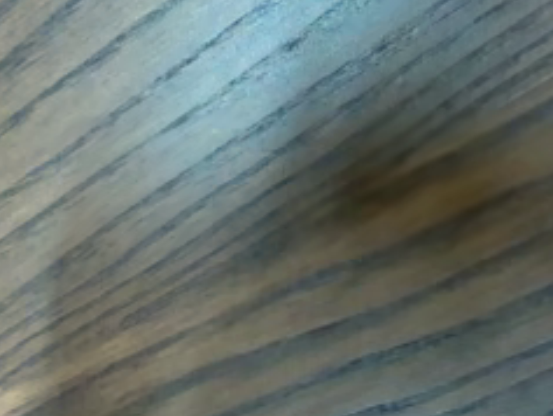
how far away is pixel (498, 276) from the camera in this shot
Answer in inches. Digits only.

5.3

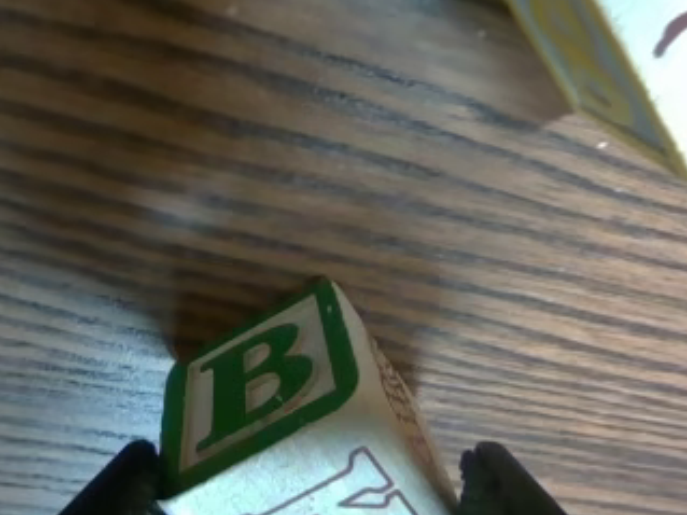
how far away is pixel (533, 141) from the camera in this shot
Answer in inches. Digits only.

4.0

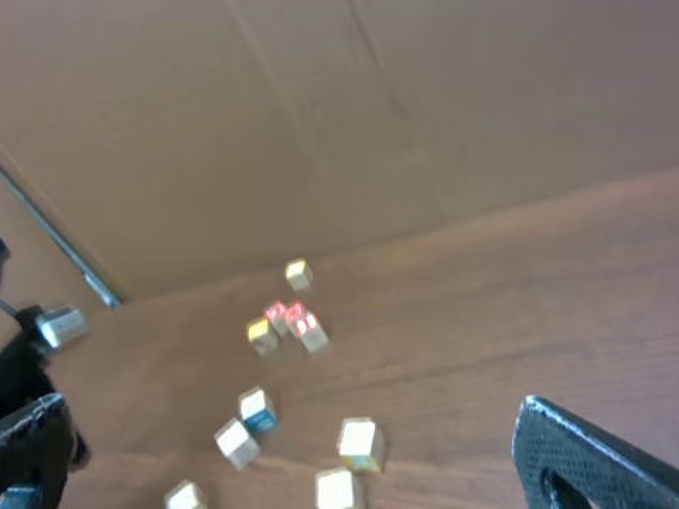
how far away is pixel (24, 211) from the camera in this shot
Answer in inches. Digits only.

38.1

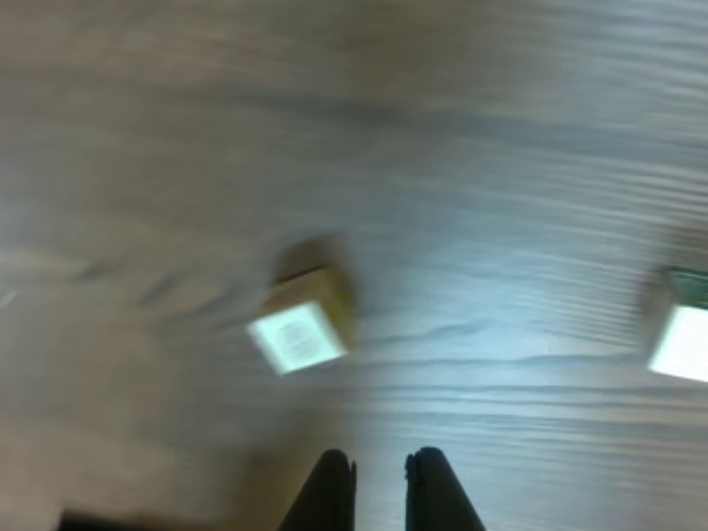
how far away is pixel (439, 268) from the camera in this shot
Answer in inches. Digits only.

9.8

